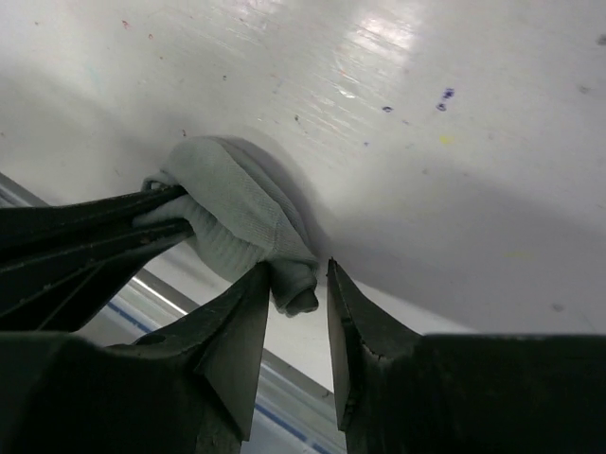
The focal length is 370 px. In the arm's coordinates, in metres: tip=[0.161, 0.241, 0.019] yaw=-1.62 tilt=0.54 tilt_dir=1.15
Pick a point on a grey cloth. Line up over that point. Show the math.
Grey cloth: at (247, 224)
Going straight down, the gripper lands at: (297, 271)
Offset right in the picture: about -0.013 m
Offset up in the picture: about 0.025 m
Picture right, in the arm's axes = (cos(yaw), sin(yaw)) = (cos(-1.62), sin(-1.62)) = (-0.049, -0.999)
Picture up, in the arm's axes = (-sin(yaw), cos(yaw)) = (0.999, -0.049)
Move = offset right * picture right + offset up * picture up = -0.013 * (-0.049, -0.999) + 0.025 * (0.999, -0.049) = (0.026, 0.012) m
New position = tip + move = (0.161, 0.241) + (0.026, 0.012) = (0.187, 0.253) m
Distance to move = sqrt(0.026^2 + 0.012^2) = 0.029 m
Lined up to begin with (within 0.02 m)? 0.029 >= 0.02, so no
